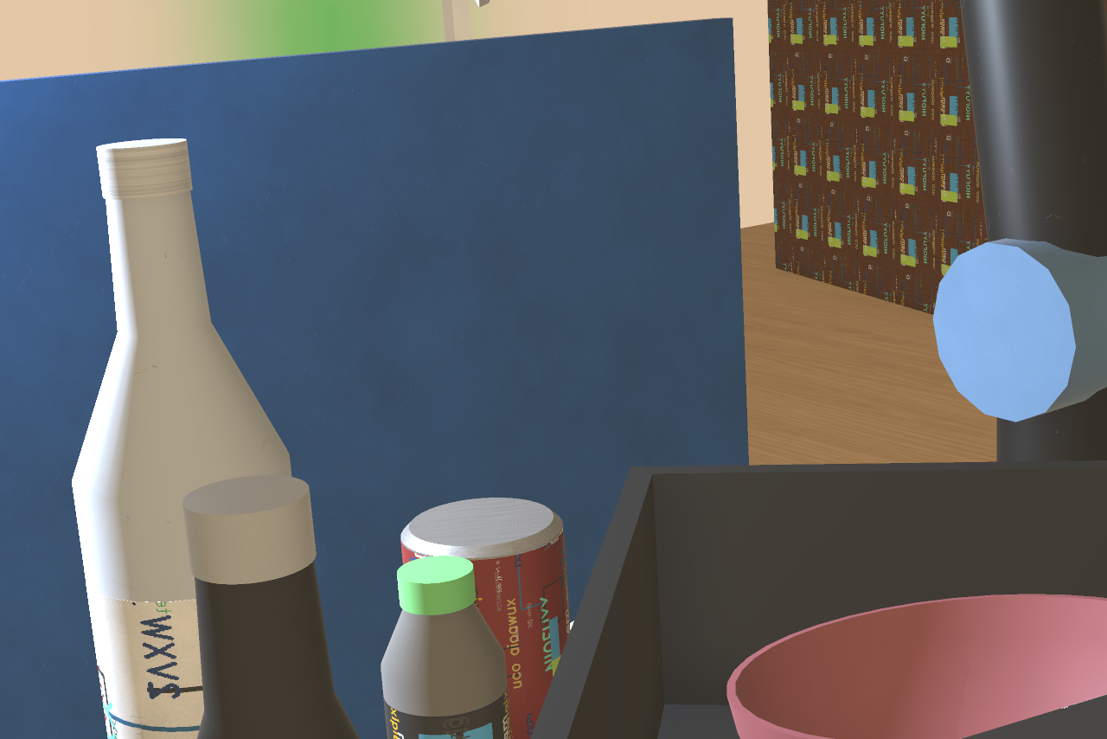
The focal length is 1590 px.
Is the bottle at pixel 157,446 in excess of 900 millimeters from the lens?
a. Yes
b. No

b. No

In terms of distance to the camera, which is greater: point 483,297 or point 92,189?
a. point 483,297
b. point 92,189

a. point 483,297

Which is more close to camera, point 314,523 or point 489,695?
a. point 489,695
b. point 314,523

a. point 489,695

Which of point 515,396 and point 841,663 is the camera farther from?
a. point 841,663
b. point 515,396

b. point 515,396

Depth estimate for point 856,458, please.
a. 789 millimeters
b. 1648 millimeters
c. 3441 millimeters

c. 3441 millimeters

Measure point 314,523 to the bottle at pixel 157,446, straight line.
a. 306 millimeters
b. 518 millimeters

b. 518 millimeters

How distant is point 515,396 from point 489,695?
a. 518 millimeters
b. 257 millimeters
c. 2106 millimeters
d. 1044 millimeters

a. 518 millimeters

